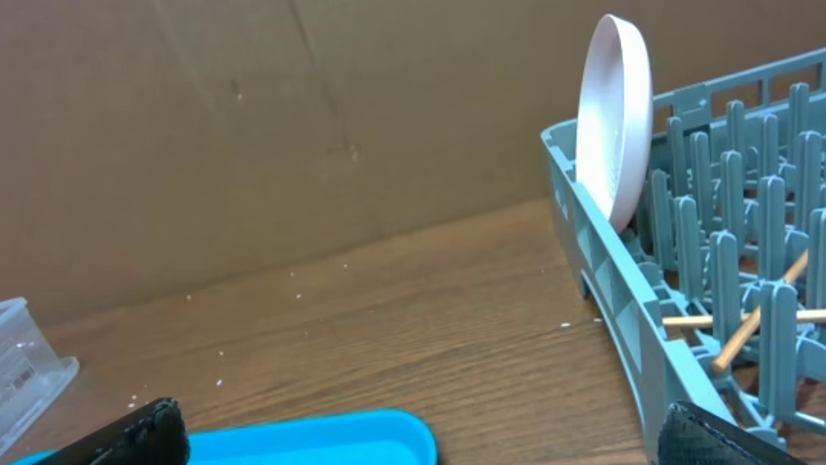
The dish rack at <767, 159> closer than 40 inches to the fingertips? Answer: Yes.
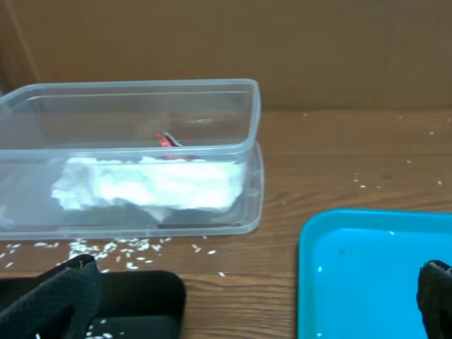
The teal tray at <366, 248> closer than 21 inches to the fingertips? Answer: Yes.
